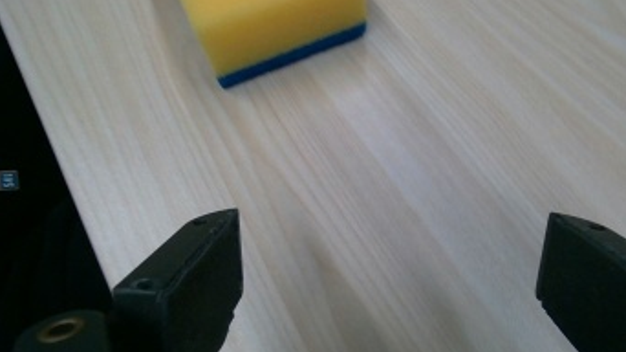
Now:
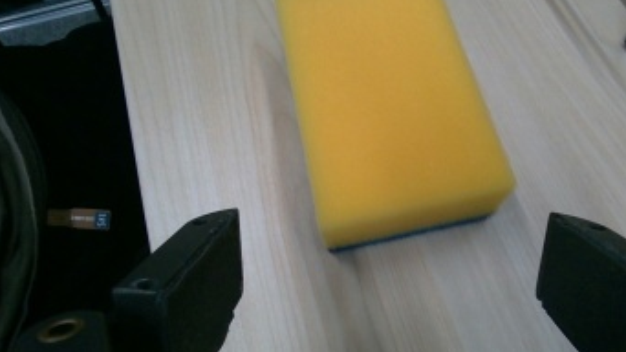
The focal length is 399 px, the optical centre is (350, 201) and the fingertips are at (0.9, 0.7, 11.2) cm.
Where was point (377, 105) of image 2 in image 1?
out of view
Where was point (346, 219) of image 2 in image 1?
[220, 14]
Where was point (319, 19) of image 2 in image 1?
out of view
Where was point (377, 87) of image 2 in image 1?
out of view
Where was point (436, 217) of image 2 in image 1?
[310, 23]
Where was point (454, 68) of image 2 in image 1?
out of view
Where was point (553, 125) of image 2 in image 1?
out of view
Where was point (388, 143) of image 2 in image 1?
out of view
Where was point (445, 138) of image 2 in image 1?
out of view
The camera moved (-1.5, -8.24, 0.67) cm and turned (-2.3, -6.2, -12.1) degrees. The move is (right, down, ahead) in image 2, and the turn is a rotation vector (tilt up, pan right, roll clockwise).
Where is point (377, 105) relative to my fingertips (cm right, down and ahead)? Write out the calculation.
Match in image 1: out of view, so can't triangulate
Depth ≈ 14.6 cm
Right of the camera = (x - centre x) × depth / focal length = (377 - 350) × 14.6 / 399 = 1.0 cm
Down from the camera = (y - centre y) × depth / focal length = (105 - 201) × 14.6 / 399 = -3.5 cm
From the fingertips = (right, down, depth) - fingertips = (1.0, -3.5, 14.6) - (0.9, 0.7, 11.2) = (0.1, -4.2, 3.4) cm
Is that point where the fingertips would close? no
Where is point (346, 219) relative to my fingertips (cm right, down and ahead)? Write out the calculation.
Match in image 1: (220, 14)
Lens distortion: small
Corrected for the turn = (220, 14) rotated by (2.3, 6.2, 12.1) degrees = (307, -20)
Disparity in y = -20 - 219 = -239 px
Pixels from centre = -20 - 201 = -221 px
Depth = (focal length × move down - pixels from centre × move ahead) / disparity = (399 × (-8.24) - (-221) × 0.67) / (-239) = (-3287.76 - (-148.07)) / (-239) = -3139.69 / (-239) = 13.1 cm
Right of the camera = (x - centre x) × depth / focal length = (346 - 350) × 13.1 / 399 = -0.1 cm
Down from the camera = (y - centre y) × depth / focal length = (219 - 201) × 13.1 / 399 = 0.6 cm
From the fingertips = (right, down, depth) - fingertips = (-0.1, 0.6, 13.1) - (0.9, 0.7, 11.2) = (-1.0, -0.1, 1.9) cm
Is that point where the fingertips would close? no
